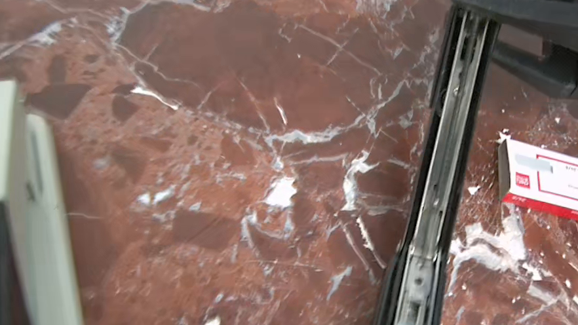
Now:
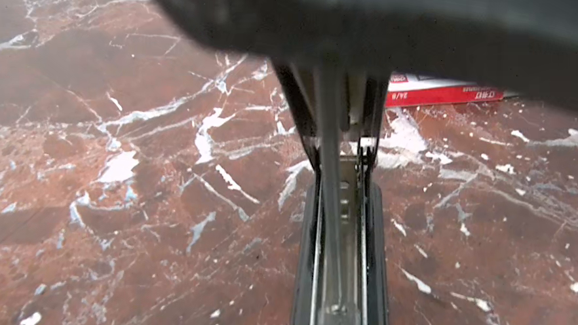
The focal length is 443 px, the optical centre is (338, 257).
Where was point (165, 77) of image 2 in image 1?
[325, 96]
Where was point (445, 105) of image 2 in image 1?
[551, 216]
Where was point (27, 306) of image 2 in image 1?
[209, 311]
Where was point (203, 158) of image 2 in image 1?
[348, 205]
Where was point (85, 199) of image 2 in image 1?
[253, 218]
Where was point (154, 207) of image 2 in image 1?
[305, 245]
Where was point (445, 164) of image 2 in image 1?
[535, 280]
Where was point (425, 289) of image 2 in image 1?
out of view
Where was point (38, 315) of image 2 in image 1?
[217, 321]
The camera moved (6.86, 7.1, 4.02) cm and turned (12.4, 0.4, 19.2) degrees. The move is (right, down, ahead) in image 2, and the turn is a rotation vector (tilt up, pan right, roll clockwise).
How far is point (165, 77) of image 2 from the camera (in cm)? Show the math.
Same point in image 1: (325, 96)
Lens distortion: small, but non-square pixels can throw off triangulation
Depth ≈ 25.5 cm
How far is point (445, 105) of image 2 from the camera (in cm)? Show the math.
Same point in image 1: (551, 216)
Lens distortion: small, but non-square pixels can throw off triangulation
Depth ≈ 24.4 cm
